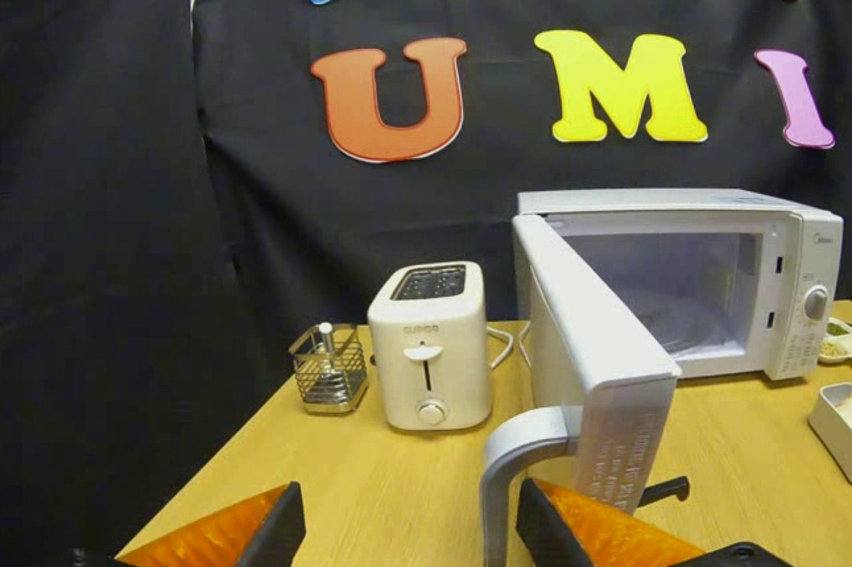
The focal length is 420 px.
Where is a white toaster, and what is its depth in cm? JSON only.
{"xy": [426, 317], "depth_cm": 39.3}
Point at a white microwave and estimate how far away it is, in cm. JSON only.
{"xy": [714, 257], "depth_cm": 47.7}
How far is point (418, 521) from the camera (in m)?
0.314
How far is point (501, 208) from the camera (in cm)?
73.0
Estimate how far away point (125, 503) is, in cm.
57.4
